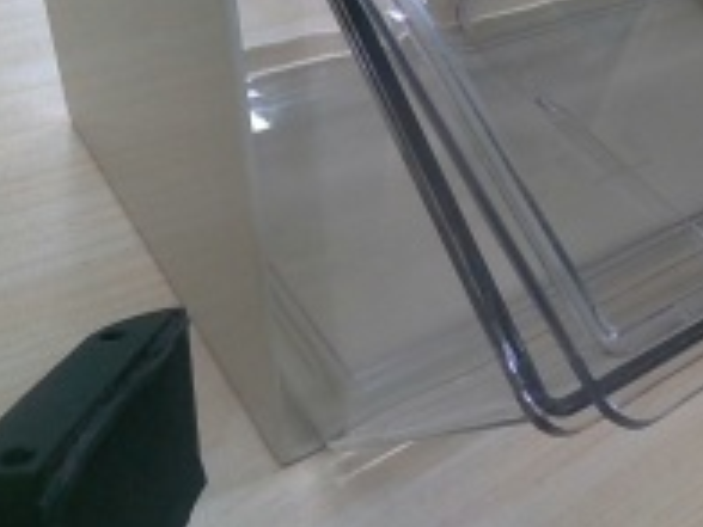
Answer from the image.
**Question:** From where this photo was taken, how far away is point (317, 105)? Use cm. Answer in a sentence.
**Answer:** In camera coordinates, point (317, 105) has a depth of 24.3 cm.

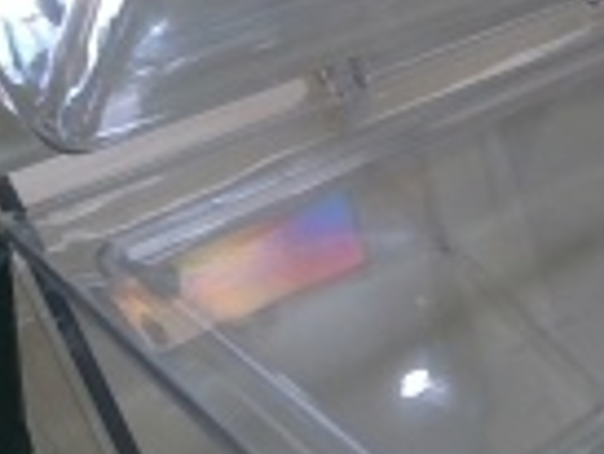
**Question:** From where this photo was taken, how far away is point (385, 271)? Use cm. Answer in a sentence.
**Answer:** In camera coordinates, point (385, 271) has a depth of 25.8 cm.

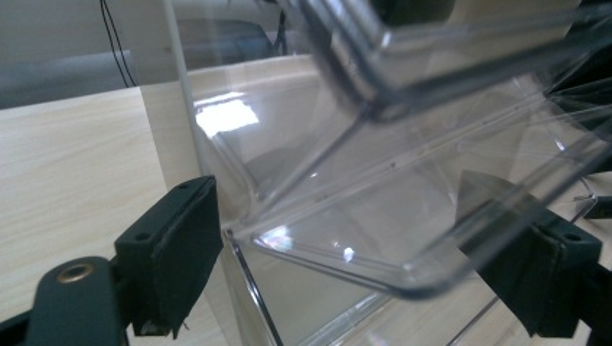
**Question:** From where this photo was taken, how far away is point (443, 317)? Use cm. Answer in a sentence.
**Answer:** In camera coordinates, point (443, 317) has a depth of 23.1 cm.

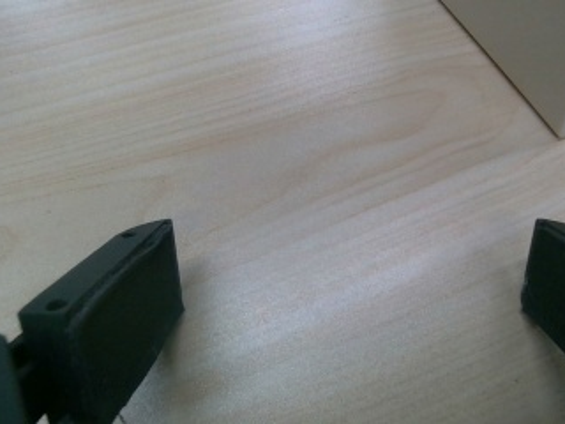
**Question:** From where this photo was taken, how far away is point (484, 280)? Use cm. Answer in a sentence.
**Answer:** In camera coordinates, point (484, 280) has a depth of 9.7 cm.

